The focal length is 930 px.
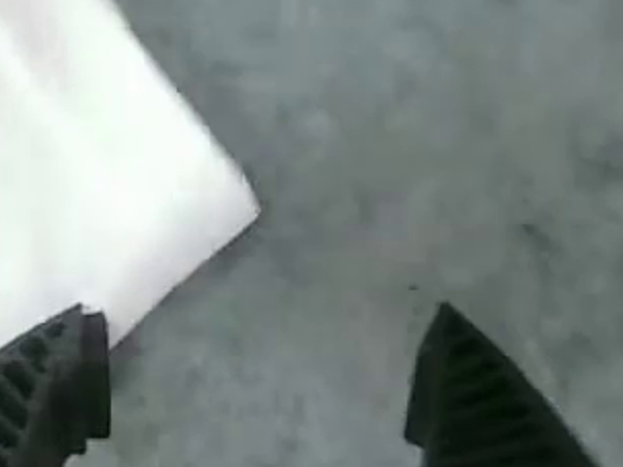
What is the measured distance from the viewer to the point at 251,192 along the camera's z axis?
0.137 metres

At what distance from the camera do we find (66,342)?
118mm

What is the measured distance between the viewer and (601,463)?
16.2 cm

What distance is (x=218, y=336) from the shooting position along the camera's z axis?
0.476ft

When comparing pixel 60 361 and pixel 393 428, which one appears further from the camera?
pixel 393 428

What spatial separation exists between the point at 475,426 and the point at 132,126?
0.199 ft

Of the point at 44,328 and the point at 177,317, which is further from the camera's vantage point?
the point at 177,317

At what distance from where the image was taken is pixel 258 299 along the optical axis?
0.144 m

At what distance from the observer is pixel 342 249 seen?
14.2 centimetres

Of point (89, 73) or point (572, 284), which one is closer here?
point (89, 73)

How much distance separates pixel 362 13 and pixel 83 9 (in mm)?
38

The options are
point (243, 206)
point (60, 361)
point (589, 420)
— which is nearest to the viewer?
point (60, 361)

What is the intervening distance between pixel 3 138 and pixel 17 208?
0.011 meters

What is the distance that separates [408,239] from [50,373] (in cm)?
5.8

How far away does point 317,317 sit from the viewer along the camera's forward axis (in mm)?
146

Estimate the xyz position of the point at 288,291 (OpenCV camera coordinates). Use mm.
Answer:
(-3, 9, 144)

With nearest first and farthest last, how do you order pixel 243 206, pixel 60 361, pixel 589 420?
pixel 60 361
pixel 243 206
pixel 589 420

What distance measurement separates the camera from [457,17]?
132 mm

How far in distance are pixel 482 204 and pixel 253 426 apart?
1.97 inches

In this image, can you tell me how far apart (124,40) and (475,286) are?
0.065 m

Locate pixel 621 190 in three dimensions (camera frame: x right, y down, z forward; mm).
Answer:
(44, -6, 145)

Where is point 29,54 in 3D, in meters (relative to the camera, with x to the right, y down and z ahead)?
(-0.039, -0.025, 0.125)

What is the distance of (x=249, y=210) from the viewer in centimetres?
13.7
